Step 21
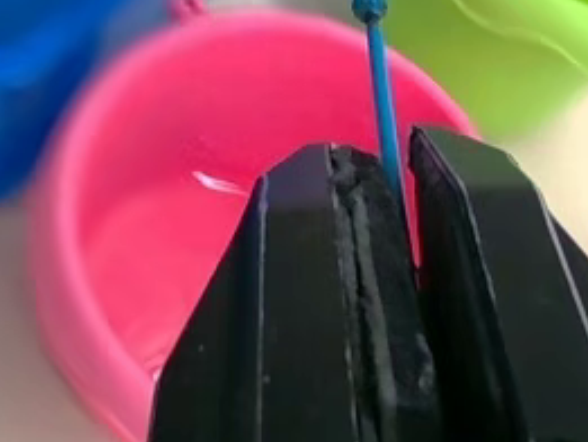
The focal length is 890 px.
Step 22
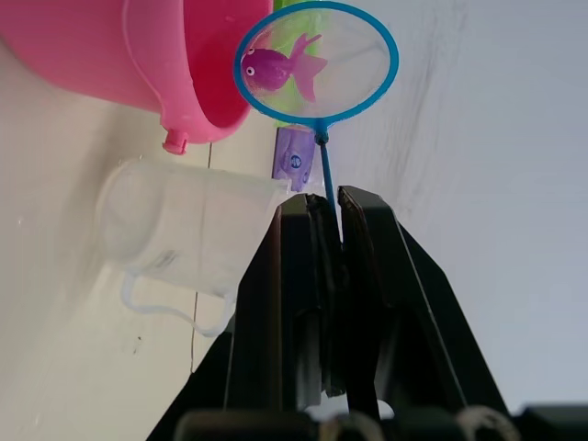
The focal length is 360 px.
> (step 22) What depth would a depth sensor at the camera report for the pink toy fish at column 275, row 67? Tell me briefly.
Depth: 0.168 m.
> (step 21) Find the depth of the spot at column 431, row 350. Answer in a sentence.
I'd estimate 0.072 m.
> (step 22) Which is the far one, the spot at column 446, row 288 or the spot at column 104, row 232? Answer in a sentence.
My answer is the spot at column 104, row 232.
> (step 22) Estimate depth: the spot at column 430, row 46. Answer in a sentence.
I'd estimate 0.597 m.
